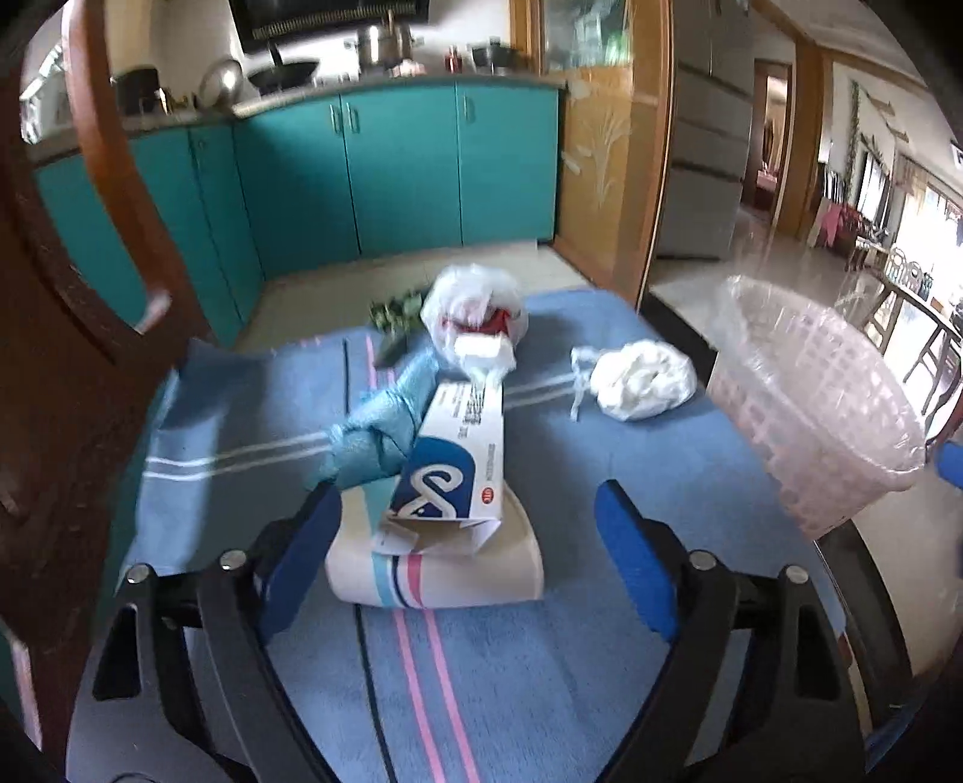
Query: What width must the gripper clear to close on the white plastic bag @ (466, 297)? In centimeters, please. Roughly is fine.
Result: Approx. 7 centimeters
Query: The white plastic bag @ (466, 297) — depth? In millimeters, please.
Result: Approx. 246 millimeters
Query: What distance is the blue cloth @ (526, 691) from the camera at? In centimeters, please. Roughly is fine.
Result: Approx. 12 centimeters
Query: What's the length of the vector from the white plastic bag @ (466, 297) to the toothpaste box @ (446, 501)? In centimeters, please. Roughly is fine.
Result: Approx. 16 centimeters
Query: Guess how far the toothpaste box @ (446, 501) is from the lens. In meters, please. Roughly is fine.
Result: Approx. 0.13 meters
